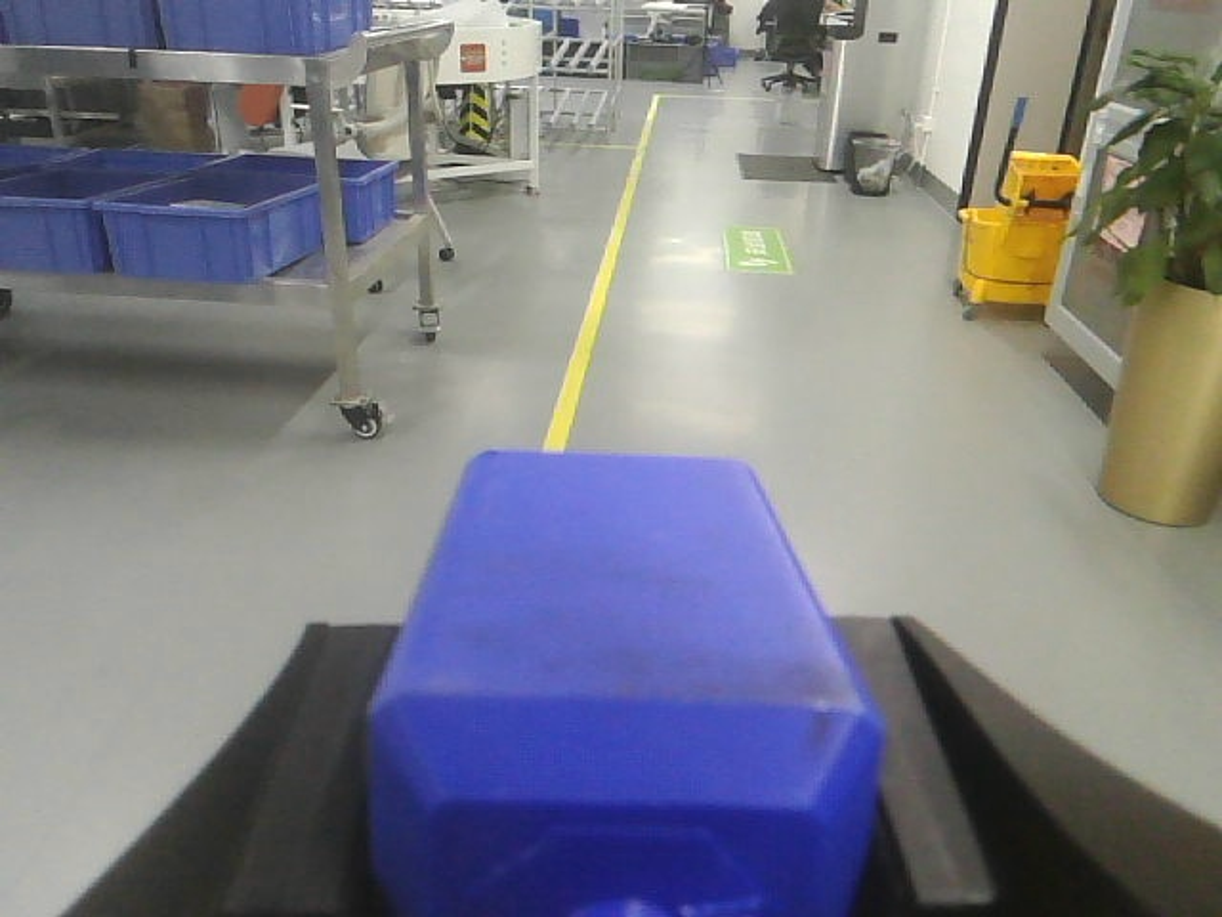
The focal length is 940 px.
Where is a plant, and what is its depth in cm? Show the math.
Location: (1173, 182)
Edge pixels: (1148, 52), (1148, 293)
Apparent size = 293 - 52 = 241 px
Physical size ≈ 45.6 cm
Distance from the camera = focal length * physical size / apparent size = 940 * 45.6 / 241 = 177.9 cm
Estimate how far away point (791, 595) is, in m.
0.091
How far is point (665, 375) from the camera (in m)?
2.651
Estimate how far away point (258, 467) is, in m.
2.123
